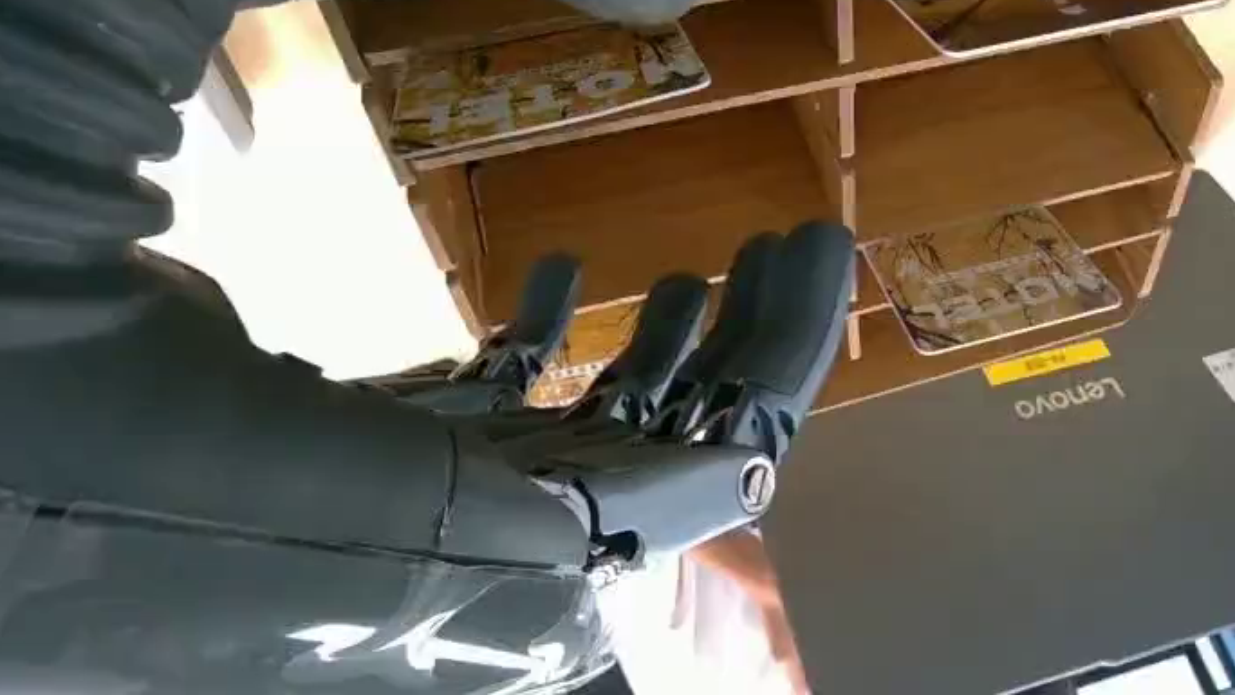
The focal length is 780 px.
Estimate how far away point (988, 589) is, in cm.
35.5
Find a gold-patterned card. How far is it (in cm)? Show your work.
Position in the image: (993, 278)
Opposite edges: (891, 301), (1083, 253)
Apparent size = √((1083 - 891)² + (301 - 253)²) = 198 px
Real size ≈ 5.5 cm
Distance = focal length · real size / apparent size = 780 · 5.5 / 198 = 21.7 cm
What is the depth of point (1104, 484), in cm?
38.2
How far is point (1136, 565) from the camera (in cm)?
35.8
